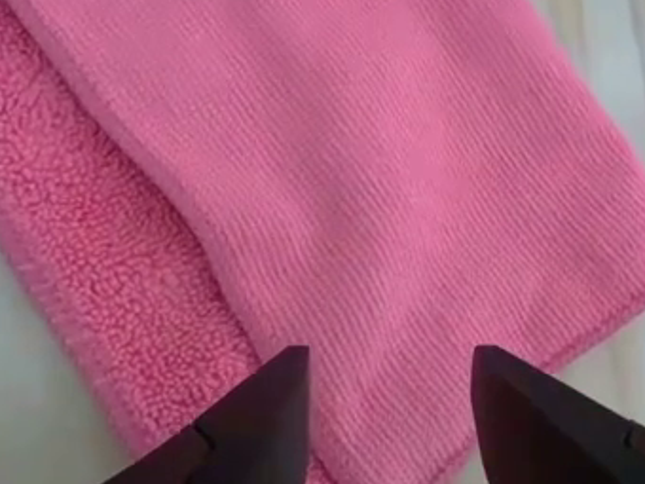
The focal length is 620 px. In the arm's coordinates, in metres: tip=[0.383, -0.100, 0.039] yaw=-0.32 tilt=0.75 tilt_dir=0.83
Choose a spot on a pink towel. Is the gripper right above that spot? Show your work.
Pink towel: at (312, 61)
Spot straight below the gripper: (340, 388)
Error right in the image: about -0.007 m
Error up in the image: about 0.087 m
Image right, in the arm's axes = (cos(yaw), sin(yaw)) = (cos(-0.32), sin(-0.32)) = (0.949, -0.315)
Image up, in the arm's axes = (-sin(yaw), cos(yaw)) = (0.315, 0.949)
Move = error right * image right + error up * image up = -0.007 * (0.949, -0.315) + 0.087 * (0.315, 0.949) = (0.021, 0.085) m
New position = tip + move = (0.383, -0.100) + (0.021, 0.085) = (0.404, -0.015) m
Distance to move = sqrt(0.021^2 + 0.085^2) = 0.088 m
Lined up (within 0.02 m)? 0.088 >= 0.02, so no
